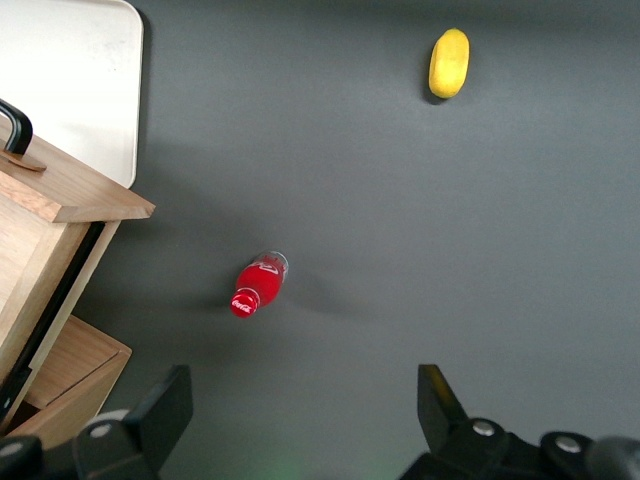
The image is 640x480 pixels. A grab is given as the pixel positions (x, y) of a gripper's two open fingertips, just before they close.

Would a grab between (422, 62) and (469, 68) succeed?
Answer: Yes

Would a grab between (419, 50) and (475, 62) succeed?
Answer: Yes

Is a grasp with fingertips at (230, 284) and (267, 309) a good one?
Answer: Yes

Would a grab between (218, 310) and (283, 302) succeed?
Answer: Yes

